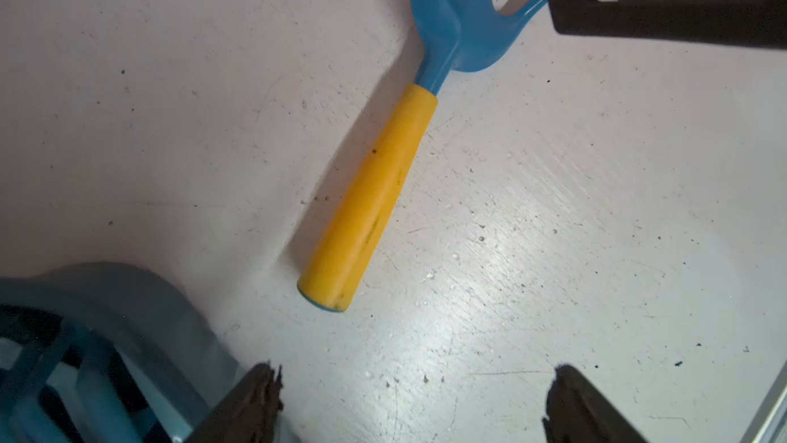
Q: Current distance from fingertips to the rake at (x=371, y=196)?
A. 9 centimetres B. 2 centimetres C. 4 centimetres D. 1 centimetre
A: A
